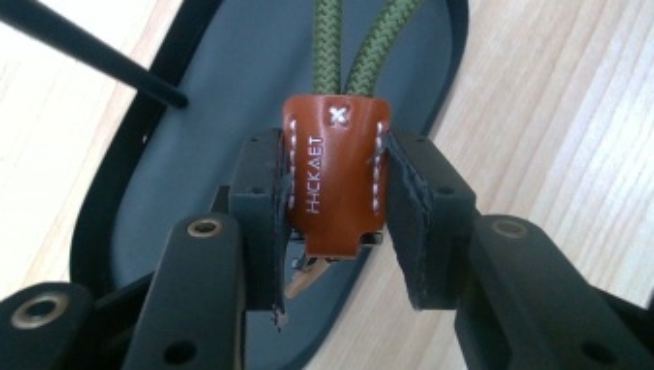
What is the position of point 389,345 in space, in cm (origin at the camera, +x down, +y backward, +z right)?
(9.2, -24.5, 3.6)

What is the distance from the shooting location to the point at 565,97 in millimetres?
242

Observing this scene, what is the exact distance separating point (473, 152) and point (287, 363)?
16.3 cm

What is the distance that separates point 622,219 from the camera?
23.9 centimetres

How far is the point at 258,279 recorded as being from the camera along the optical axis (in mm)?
83

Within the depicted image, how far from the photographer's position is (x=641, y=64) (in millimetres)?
240

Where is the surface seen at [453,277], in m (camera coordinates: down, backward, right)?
(0.018, -0.084, 0.025)

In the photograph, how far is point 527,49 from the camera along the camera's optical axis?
24.4cm

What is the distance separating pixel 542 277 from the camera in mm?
66

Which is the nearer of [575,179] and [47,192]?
[575,179]

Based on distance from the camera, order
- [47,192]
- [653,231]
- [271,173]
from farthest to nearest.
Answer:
[47,192] → [653,231] → [271,173]

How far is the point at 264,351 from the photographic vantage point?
248 mm

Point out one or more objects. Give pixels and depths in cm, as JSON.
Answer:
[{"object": "dark oval tray", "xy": [178, 190], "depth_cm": 25.6}]

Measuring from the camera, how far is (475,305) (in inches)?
3.05

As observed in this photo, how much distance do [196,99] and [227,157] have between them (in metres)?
0.04

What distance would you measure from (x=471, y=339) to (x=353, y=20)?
216 millimetres

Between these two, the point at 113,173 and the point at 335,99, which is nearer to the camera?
the point at 335,99

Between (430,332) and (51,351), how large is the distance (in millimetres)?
223
